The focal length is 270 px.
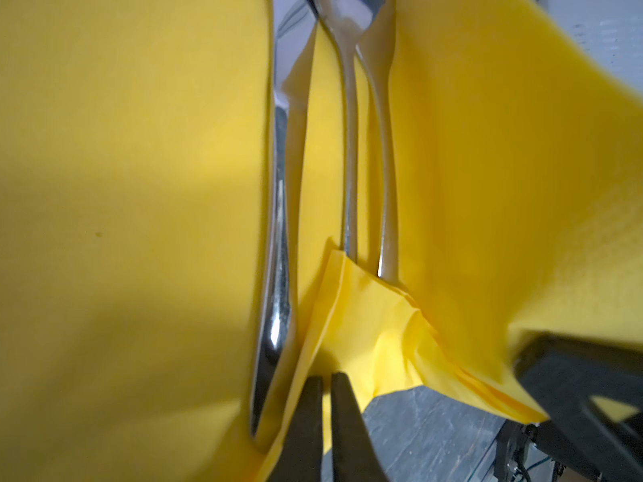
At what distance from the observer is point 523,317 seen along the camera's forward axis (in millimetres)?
76

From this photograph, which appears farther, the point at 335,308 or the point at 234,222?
the point at 335,308

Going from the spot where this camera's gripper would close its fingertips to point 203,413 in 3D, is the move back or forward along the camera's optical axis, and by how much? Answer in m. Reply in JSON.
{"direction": "back", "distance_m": 0.020}

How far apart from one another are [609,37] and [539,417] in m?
0.22

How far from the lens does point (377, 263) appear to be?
106 mm

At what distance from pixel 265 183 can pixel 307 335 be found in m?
0.05

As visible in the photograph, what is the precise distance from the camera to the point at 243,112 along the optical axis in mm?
69

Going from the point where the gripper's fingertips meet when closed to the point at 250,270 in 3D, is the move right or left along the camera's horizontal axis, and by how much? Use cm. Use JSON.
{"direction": "left", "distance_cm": 1.9}

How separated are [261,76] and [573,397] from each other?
0.11 metres

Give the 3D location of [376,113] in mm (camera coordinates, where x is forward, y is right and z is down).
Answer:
(96, 20, -43)

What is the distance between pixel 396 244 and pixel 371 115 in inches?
1.84

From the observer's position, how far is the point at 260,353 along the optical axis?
0.08 metres

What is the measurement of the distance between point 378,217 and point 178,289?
7.1 cm

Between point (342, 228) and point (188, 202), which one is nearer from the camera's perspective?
point (188, 202)

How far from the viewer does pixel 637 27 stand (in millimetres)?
161

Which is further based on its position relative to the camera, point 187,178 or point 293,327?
point 293,327

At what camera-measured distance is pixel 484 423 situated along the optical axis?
23.9 centimetres

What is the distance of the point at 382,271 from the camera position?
0.352 feet

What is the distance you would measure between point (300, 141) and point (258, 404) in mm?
76

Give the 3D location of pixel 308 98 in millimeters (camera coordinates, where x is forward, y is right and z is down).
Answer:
(80, -4, -40)

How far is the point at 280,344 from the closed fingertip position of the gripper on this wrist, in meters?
0.02

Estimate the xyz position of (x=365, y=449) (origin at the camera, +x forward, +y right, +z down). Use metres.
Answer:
(0.064, 0.010, 0.045)

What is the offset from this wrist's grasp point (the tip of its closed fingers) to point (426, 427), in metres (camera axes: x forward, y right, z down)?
(0.072, 0.064, 0.057)

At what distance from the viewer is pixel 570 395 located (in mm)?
67

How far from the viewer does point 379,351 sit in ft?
0.36
